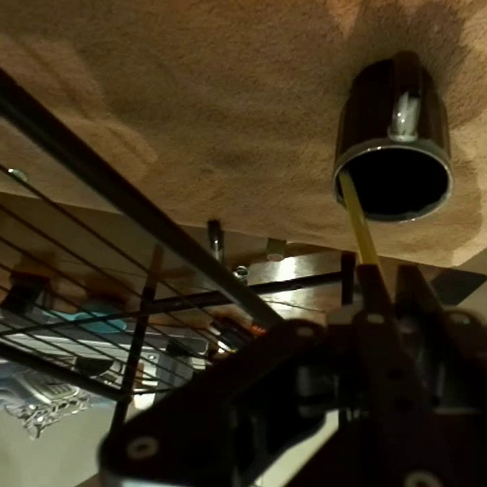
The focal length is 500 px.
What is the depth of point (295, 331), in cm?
11.8
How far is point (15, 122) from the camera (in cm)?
19.7
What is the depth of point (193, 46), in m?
0.322
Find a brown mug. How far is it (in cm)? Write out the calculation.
Location: (366, 115)
Endpoints: (386, 58), (395, 222)
Apparent span = √((395 - 386)² + (222 - 58)²) = 164 px
Physical span ≈ 10.5 cm
Distance = focal length · physical span / apparent span = 500 · 10.5 / 164 = 32.0 cm
